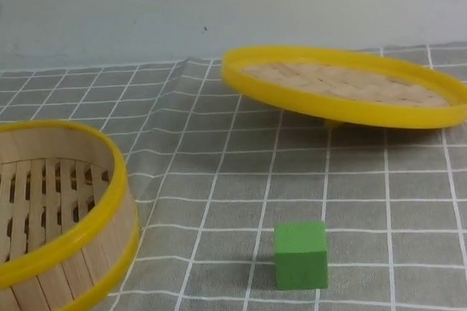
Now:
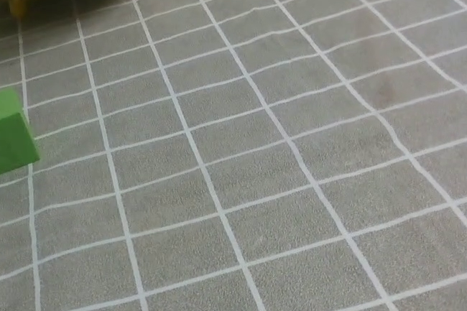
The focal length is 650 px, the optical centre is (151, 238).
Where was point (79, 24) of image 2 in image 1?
[386, 155]
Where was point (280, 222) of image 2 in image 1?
out of view
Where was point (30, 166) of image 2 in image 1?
[318, 291]
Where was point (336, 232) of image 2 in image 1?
out of view
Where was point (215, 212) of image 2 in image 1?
out of view
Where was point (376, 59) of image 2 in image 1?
out of view
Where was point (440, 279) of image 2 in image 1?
out of view
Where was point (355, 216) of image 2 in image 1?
out of view
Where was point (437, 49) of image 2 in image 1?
out of view
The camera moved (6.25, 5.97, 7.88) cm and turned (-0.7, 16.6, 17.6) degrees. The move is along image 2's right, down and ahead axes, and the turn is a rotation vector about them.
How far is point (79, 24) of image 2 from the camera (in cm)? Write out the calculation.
Match in image 1: (386, 155)
Lens distortion: small
Without the rotation = (386, 155) rotated by (0.7, -16.6, -17.6) degrees = (157, 116)
Shift in y = 116 - 24 = 92 px
Pixels from centre = 116 - 238 = -122 px
Depth = (focal length × move down - pixels from centre × move ahead) / shift = (650 × 5.97 - (-122) × 7.88) / 92 = (3880.5 - (-961.36)) / 92 = 4841.86 / 92 = 52.6 cm
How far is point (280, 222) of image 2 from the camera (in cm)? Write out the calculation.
Match in image 1: out of view, so can't triangulate
Depth ≈ 31.3 cm
